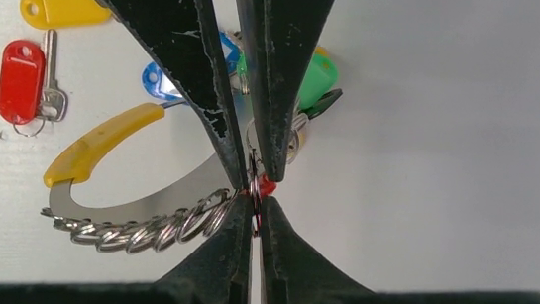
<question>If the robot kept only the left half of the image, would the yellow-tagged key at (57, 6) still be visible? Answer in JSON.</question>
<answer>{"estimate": "yes"}</answer>
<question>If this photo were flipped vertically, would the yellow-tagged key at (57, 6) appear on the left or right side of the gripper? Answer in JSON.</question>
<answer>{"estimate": "left"}</answer>
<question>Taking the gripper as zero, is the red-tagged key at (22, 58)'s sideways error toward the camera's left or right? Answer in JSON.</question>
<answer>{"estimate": "left"}</answer>
